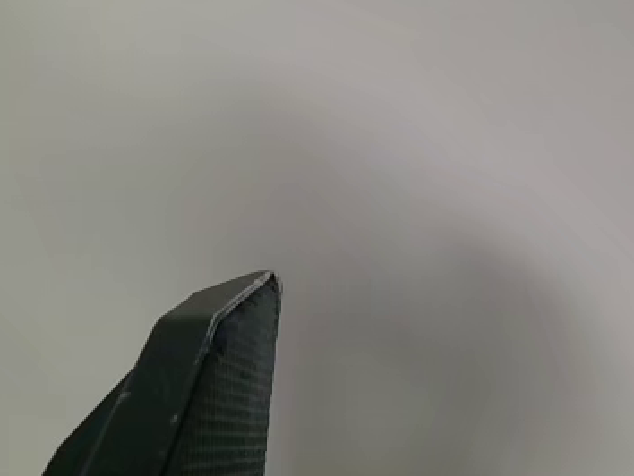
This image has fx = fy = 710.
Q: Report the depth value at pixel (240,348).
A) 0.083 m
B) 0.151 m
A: A) 0.083 m
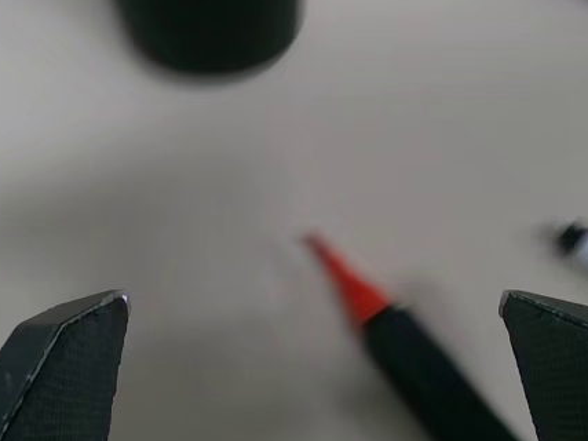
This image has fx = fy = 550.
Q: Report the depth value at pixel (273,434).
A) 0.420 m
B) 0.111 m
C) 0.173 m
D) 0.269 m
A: B) 0.111 m
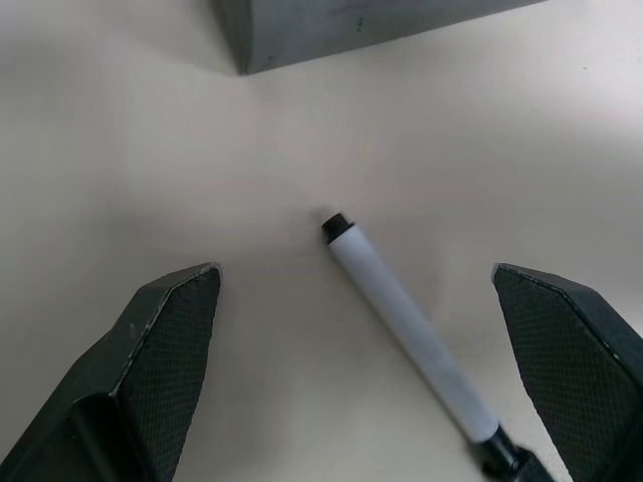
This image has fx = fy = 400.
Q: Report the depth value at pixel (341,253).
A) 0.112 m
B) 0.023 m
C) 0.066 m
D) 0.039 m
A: A) 0.112 m
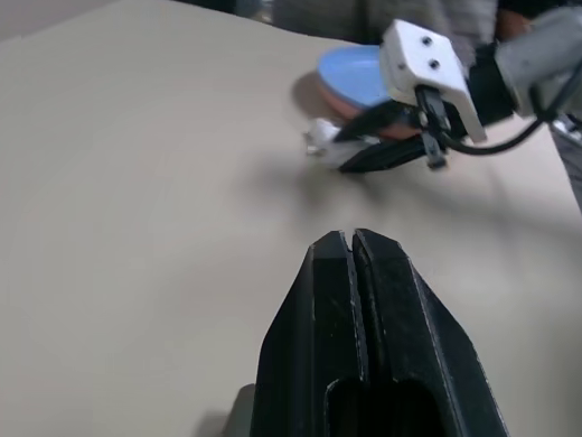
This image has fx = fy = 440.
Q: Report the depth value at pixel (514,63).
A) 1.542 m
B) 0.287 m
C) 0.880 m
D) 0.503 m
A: B) 0.287 m
